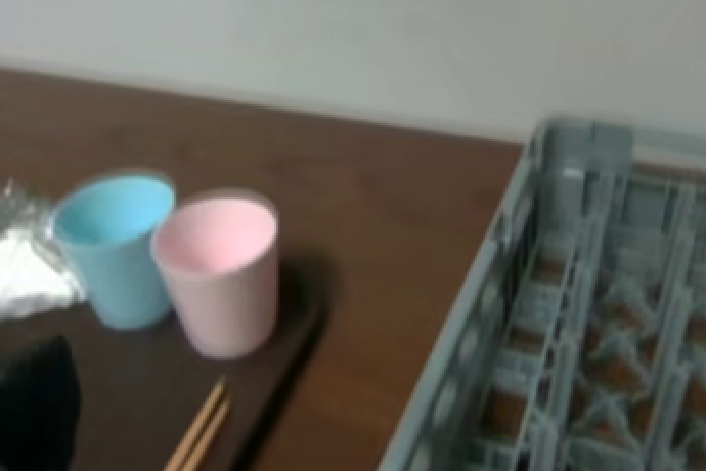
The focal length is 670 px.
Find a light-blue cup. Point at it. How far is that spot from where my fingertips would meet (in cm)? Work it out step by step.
Where the fingertips would meet: pixel (424, 388), depth ≈ 9.5 cm
Light-blue cup: pixel (111, 211), depth ≈ 45.6 cm
Forward = object depth − fingertip depth = 45.6 − 9.5 = 36.1 cm
Right of the fingertips ≈ -21.6 cm
Down from the fingertips ≈ 1.2 cm
Distance = √(forward² + right² + down²) = √(36.1² + (-21.6)² + 1.2²) = 42.1 cm
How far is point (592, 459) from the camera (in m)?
0.356
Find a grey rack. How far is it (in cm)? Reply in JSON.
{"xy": [674, 242], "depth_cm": 50.3}
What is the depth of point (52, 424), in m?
0.089
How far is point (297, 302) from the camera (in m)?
0.471
